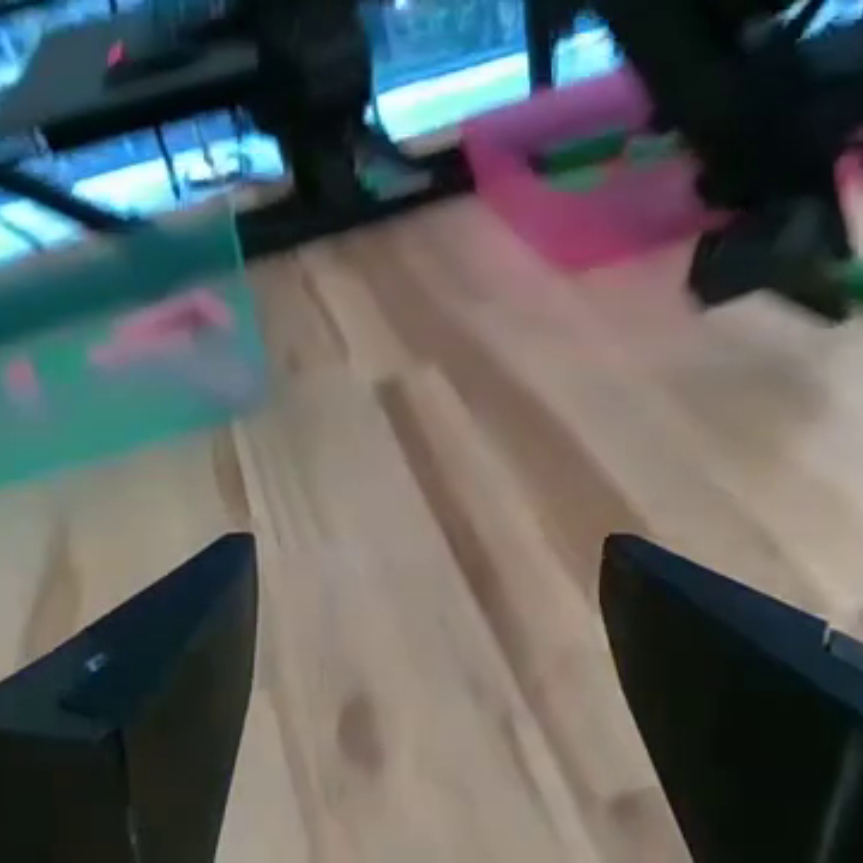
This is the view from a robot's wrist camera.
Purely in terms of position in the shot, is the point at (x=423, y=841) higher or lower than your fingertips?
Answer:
lower
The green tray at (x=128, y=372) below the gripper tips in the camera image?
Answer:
no
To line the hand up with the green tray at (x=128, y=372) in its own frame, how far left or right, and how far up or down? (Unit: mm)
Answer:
156 millimeters left, 71 millimeters down
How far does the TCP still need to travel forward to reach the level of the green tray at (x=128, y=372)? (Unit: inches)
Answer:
13.5 inches
